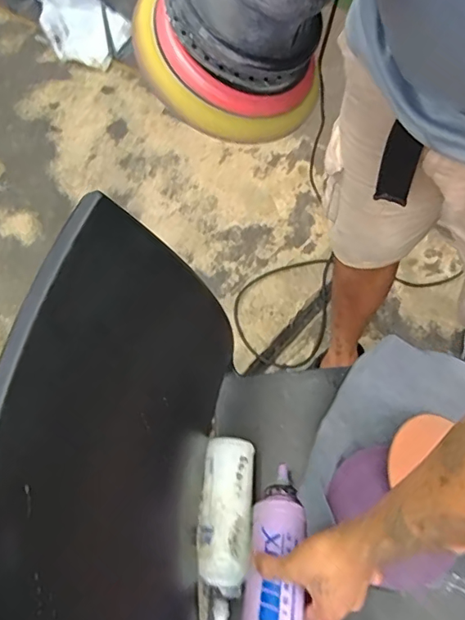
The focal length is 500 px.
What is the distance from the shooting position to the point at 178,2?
0.299m

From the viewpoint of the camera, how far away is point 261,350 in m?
1.164

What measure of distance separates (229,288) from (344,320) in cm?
37.3

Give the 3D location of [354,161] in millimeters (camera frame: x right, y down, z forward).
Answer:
(148, -179, 601)

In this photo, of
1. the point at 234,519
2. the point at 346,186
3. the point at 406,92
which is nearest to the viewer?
the point at 406,92

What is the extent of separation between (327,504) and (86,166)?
1.131m

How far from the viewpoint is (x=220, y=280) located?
1.226 metres

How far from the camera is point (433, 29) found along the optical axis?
342 mm

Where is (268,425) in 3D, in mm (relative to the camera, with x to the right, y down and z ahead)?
(47, 153, 674)

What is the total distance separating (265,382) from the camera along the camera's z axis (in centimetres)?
69.2

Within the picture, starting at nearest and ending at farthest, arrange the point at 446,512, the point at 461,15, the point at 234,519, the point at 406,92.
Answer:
the point at 461,15
the point at 446,512
the point at 406,92
the point at 234,519

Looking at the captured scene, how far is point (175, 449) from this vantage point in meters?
0.564

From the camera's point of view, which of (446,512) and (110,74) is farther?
(110,74)

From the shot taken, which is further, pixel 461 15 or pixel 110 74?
pixel 110 74

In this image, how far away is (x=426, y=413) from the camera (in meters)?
0.613

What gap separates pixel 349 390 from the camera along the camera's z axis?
2.116 feet

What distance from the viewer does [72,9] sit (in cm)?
148.2

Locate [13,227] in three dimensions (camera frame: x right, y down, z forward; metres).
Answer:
(-0.573, -0.217, 1.296)

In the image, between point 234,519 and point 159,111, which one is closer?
point 234,519

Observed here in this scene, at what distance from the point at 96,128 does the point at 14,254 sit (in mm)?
448

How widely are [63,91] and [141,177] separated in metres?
0.418

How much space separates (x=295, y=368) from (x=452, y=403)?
1.721ft

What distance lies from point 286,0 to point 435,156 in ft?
1.033
